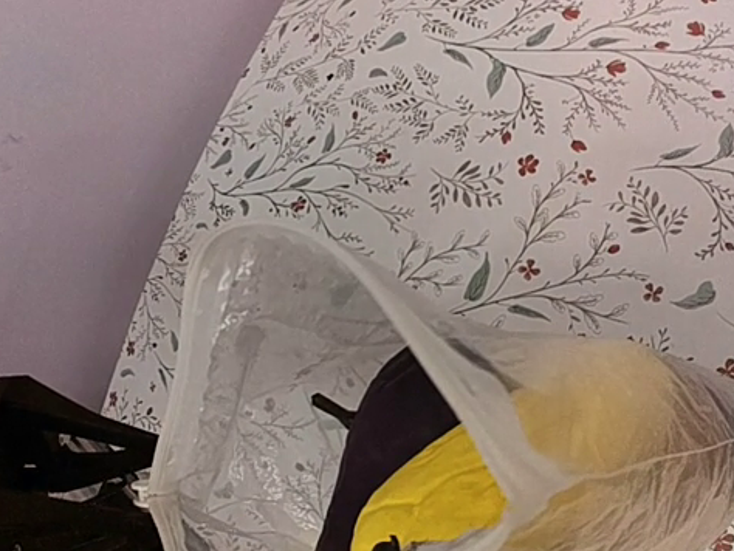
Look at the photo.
measured depth of the spot at pixel column 531, row 307: 0.33 m
measured depth of the spot at pixel column 657, row 140: 0.31 m
measured depth of the spot at pixel column 570, row 62: 0.37 m
measured depth of the spot at pixel column 8, row 271: 0.48 m
